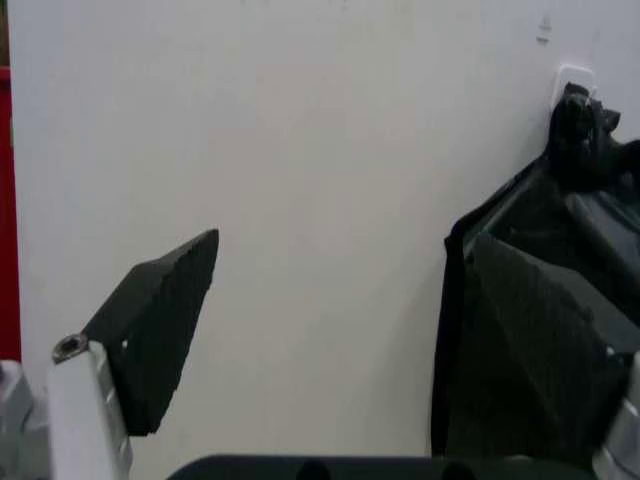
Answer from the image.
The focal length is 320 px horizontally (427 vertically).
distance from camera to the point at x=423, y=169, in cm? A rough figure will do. 46 centimeters.
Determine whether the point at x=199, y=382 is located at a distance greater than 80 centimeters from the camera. No.
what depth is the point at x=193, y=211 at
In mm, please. 454 millimeters.
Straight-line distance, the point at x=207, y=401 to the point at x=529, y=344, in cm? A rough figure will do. 48 centimeters.
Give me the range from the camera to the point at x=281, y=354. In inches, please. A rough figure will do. 19 inches.
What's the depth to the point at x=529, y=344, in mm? 95 millimeters.
